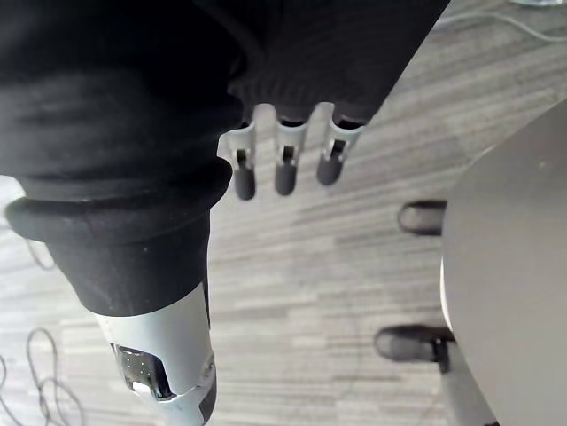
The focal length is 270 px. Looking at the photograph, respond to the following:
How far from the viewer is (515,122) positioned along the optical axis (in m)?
0.48

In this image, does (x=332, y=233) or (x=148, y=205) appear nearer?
(x=148, y=205)

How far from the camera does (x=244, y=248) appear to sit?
687 mm

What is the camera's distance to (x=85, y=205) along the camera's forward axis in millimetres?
48

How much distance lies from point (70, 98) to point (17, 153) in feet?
0.04

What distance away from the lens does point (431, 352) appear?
0.50 m

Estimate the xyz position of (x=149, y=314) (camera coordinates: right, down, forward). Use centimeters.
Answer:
(-3.0, 2.2, 6.4)

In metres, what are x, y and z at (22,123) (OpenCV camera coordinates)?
(-0.035, -0.014, 0.036)

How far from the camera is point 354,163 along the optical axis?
582 millimetres

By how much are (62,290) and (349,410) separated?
115.3 cm

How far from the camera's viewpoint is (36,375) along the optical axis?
1183 mm

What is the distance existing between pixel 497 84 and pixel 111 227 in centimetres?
68.2

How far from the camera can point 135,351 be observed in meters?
0.06

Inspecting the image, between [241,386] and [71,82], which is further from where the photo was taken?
[241,386]

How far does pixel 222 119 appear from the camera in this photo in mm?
54

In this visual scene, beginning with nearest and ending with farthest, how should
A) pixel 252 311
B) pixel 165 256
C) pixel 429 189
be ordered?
pixel 165 256
pixel 429 189
pixel 252 311

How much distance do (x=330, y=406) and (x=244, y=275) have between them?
0.35 m

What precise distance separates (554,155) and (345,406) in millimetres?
611

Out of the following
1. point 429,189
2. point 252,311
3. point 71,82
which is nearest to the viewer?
point 71,82

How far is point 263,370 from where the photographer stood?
666 mm

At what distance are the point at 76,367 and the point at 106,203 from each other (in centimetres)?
135.2

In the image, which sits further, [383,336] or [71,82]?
[383,336]

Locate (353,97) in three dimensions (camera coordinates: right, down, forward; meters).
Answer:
(0.027, -0.045, 0.095)
